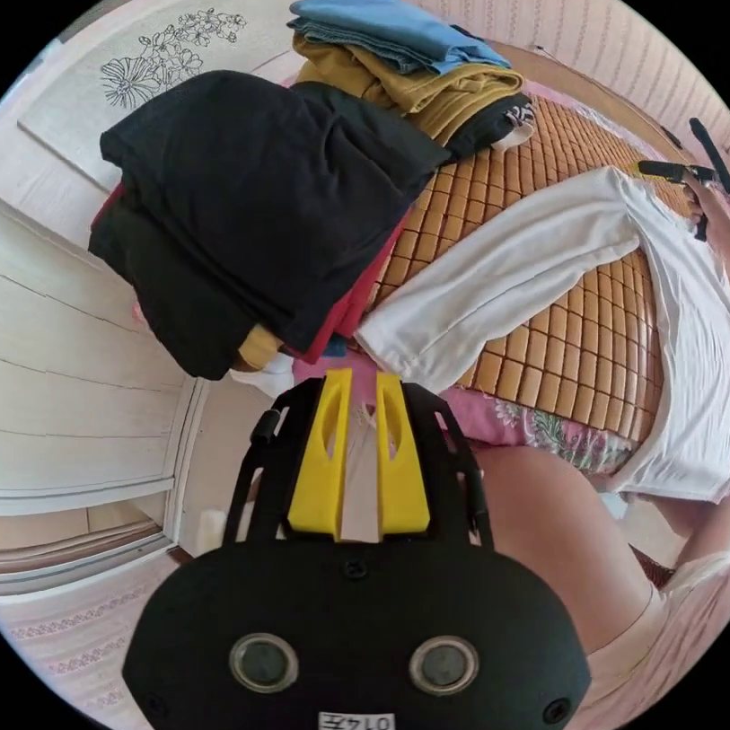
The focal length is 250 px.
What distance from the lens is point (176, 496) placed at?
34.01 inches

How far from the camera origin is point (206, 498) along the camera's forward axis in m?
0.859

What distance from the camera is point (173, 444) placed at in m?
0.827

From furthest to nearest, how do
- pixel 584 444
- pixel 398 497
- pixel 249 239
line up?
pixel 584 444 → pixel 249 239 → pixel 398 497

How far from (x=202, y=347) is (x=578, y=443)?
1.290 feet

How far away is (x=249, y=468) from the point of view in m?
0.072

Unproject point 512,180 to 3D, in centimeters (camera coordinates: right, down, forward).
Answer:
(21.5, -27.2, 27.5)

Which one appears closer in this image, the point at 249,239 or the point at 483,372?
the point at 249,239

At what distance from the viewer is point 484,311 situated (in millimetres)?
244

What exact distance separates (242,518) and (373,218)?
0.198 meters

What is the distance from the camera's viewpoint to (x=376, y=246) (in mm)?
194

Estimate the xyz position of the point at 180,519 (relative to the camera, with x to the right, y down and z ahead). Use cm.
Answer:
(-88.2, 72.8, 87.2)

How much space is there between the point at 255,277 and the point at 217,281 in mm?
32

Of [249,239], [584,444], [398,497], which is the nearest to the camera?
[398,497]

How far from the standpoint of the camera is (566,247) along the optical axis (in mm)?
244

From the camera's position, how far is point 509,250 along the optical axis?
0.251 meters

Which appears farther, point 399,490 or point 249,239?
point 249,239

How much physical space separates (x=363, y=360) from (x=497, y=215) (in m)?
0.251

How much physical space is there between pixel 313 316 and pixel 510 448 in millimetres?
248

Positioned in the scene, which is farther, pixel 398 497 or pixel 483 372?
pixel 483 372

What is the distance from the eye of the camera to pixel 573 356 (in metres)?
0.224

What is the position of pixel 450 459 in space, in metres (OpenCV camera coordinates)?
(0.028, 0.031, 0.077)

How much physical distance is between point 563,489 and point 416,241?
1.026 feet
